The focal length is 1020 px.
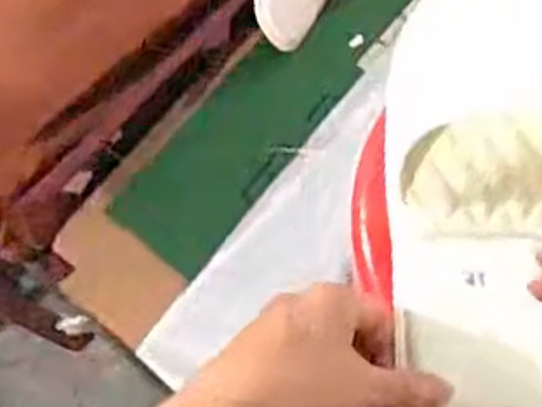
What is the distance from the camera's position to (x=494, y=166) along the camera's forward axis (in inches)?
21.00

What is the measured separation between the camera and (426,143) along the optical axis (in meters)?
0.545

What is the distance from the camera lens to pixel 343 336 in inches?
17.81

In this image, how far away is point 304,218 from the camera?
0.832 m

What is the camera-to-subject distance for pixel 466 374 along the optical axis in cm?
49.5

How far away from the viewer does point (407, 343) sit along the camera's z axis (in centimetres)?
50.8

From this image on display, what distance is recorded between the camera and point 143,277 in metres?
0.864

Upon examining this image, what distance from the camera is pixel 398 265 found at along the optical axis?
1.722 ft

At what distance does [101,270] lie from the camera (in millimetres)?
857
